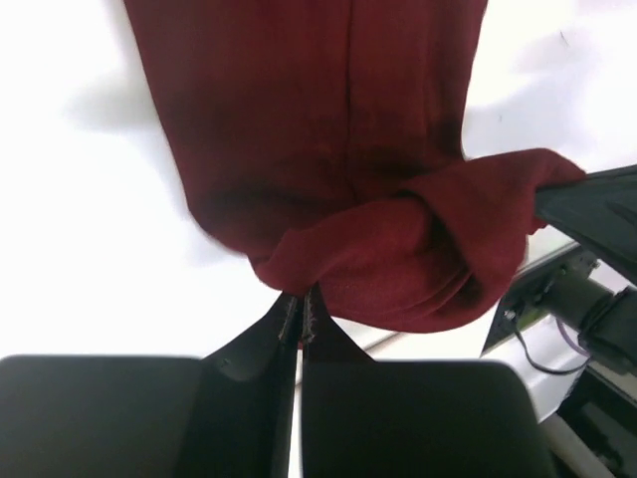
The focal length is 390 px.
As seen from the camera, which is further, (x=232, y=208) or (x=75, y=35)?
(x=232, y=208)

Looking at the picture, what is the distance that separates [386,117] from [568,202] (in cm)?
10.7

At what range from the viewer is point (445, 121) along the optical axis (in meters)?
0.26

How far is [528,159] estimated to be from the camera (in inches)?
7.49

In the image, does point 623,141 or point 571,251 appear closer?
point 623,141

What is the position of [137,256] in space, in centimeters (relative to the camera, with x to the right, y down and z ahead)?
(-9.7, 0.7, 20.8)

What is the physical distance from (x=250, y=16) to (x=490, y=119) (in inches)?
7.91

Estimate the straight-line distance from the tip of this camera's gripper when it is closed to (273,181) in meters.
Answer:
0.09

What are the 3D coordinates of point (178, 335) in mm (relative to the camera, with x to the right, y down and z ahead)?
(-89, 59, 249)

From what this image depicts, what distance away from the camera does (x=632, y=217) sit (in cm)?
18.3

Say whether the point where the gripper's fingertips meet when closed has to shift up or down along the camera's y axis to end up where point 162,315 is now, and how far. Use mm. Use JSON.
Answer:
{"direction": "down", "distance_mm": 27}

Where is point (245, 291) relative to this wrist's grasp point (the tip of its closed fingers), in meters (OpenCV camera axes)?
(-0.042, 0.015, 0.109)

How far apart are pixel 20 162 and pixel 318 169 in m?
0.14

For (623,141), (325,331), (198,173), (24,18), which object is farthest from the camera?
(623,141)

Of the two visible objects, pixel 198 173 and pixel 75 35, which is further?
pixel 198 173

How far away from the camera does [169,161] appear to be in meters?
0.19

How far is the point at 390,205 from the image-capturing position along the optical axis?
168 mm

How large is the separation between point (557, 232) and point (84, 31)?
484 mm

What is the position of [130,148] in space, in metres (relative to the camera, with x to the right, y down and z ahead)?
(-0.087, -0.043, 0.180)

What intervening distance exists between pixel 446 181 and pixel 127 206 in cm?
15.4

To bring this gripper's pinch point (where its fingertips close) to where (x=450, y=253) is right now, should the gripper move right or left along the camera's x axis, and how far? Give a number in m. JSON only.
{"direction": "right", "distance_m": 0.064}

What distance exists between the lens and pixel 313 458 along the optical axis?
0.095 feet

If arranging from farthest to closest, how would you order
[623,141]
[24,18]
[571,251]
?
[571,251]
[623,141]
[24,18]

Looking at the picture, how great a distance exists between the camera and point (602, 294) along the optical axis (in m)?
0.44

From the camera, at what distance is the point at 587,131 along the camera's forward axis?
14.67 inches

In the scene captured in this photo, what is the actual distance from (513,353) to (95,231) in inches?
22.27

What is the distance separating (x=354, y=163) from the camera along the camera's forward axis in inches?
9.29
